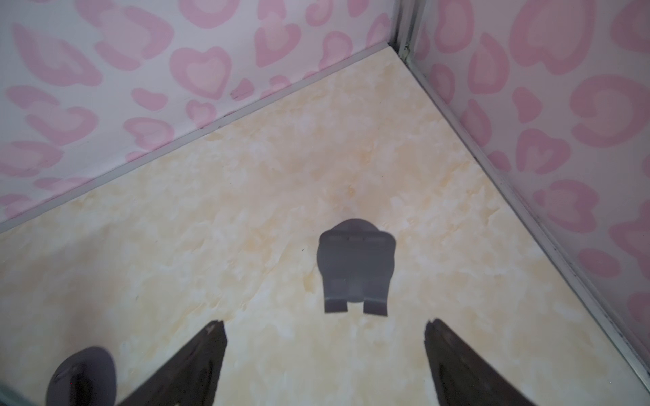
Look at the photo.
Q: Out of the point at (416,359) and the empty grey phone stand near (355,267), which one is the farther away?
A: The point at (416,359).
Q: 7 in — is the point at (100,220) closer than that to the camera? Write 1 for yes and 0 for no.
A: 0
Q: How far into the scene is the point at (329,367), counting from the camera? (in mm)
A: 231 mm.
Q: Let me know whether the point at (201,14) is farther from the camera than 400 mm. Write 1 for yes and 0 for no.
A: 0
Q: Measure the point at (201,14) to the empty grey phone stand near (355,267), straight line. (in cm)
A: 29.6 cm.
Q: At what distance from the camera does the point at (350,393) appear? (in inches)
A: 8.8 in.
